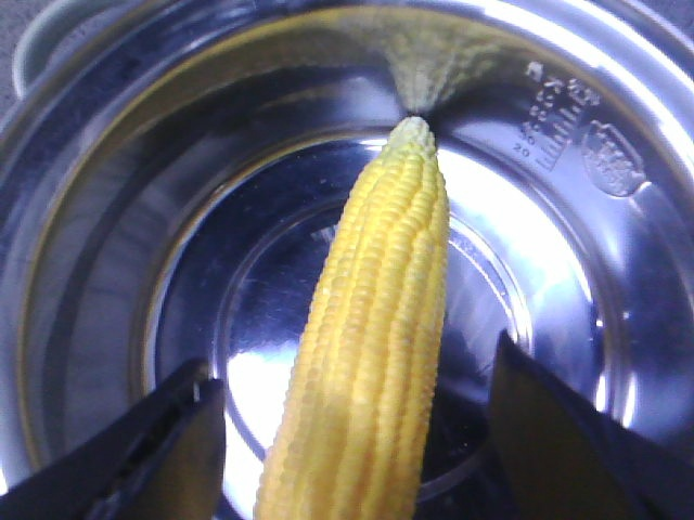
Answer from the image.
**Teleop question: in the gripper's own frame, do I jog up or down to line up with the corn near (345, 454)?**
The gripper should go down.

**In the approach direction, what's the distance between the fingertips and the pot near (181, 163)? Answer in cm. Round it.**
It's 11 centimeters.

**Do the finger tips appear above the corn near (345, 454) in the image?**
Yes.

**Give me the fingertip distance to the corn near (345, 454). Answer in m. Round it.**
It measures 0.04 meters.

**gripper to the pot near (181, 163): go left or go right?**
That's left.

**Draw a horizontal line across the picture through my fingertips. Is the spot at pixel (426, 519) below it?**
Yes.

